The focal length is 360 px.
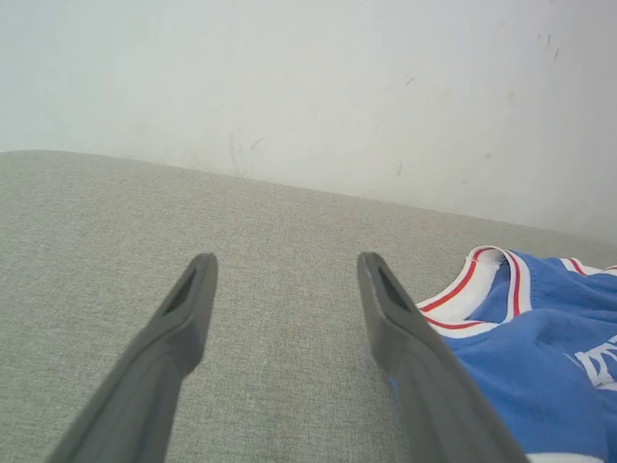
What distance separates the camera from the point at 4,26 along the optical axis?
0.447m

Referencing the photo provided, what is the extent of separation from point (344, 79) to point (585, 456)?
454mm

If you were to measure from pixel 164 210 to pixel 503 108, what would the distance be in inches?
18.51

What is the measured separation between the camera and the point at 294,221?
34.6 centimetres

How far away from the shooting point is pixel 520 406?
7.06 inches

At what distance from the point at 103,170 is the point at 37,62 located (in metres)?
0.243

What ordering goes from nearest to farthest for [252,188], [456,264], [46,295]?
[46,295] → [456,264] → [252,188]

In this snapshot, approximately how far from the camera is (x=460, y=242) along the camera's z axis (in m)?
0.370

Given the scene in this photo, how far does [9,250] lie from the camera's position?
0.254 meters

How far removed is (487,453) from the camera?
0.055 m

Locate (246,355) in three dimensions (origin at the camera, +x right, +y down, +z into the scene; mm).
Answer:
(-37, 73, 214)

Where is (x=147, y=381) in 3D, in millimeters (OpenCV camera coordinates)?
(-29, 27, 65)

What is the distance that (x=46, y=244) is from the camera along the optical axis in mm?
265

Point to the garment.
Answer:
(582, 367)

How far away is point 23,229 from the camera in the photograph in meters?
0.276

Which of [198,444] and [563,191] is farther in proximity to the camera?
[563,191]

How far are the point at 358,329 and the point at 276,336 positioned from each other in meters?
0.055

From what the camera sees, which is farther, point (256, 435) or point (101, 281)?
point (101, 281)
